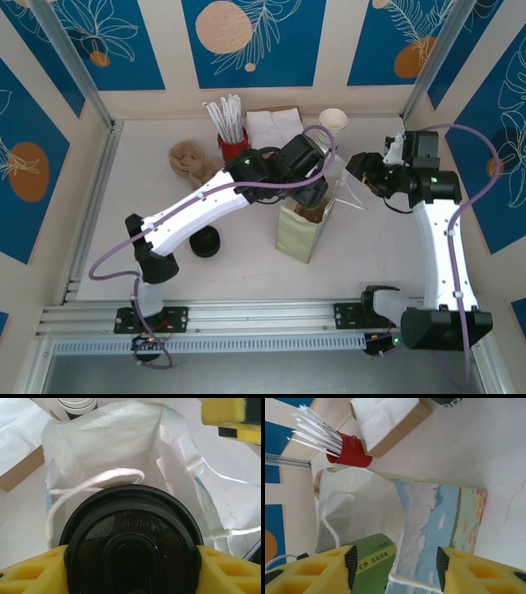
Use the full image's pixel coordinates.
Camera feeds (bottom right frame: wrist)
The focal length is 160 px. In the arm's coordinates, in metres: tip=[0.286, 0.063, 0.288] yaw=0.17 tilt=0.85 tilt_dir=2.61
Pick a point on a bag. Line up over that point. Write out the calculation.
Bag: pixel (440, 512)
Going straight down, the gripper lands at: (492, 518)
Gap right in the picture ≈ -0.015 m
Gap up in the picture ≈ 0.020 m
Picture right, in the arm's axes = (cos(yaw), sin(yaw)) = (cos(0.17), sin(0.17)) = (0.986, 0.169)
Picture up, in the arm's axes = (-sin(yaw), cos(yaw)) = (-0.169, 0.986)
Move = gap right × picture right + gap up × picture up = -0.015 × (0.986, 0.169) + 0.020 × (-0.169, 0.986) = (-0.018, 0.017) m
Goal = tip + move = (0.286, 0.063) + (-0.018, 0.017) = (0.268, 0.080) m
Distance to move = √((-0.018)² + 0.017²) = 0.025 m
Lined up already (within 0.02 m)? 0.025 ≥ 0.02, so no
